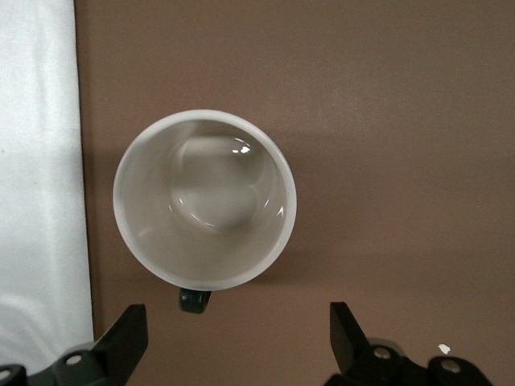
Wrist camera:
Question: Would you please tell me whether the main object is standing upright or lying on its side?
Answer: Standing upright

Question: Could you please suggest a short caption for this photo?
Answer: Mug seen from above

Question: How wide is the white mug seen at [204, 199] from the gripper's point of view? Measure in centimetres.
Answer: About 10 cm, judging by the image.

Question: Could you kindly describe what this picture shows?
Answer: A mug with a white interior and a dark handle sits on a brown surface, with white material along the left edge and black gripper fingers at the bottom.

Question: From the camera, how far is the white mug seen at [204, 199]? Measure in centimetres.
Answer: Roughly 25 cm from the viewpoint.

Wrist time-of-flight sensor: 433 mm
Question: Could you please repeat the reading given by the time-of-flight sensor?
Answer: 433 mm

